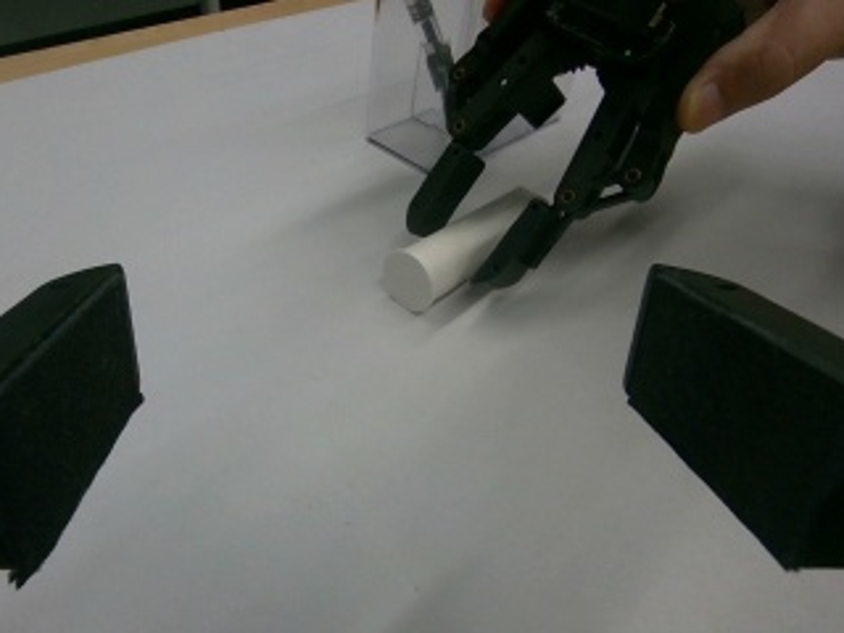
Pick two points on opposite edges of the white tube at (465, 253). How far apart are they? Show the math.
Physical size ~ 2.1 cm
Opposite edges: (451, 225), (474, 270)
Size in the image = sqrt((474 - 451)**2 + (270 - 225)**2) = 51 px
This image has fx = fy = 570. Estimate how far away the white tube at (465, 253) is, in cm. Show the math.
Distance from the camera = focal length * physical size / size in the image = 570 * 2.1 / 51 = 23.5 cm
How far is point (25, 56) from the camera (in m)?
0.469
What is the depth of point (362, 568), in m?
0.164
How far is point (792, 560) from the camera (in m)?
0.071
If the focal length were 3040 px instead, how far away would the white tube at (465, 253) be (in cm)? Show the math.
Distance from the camera = focal length * physical size / size in the image = 3040 * 2.1 / 51 = 125.2 cm
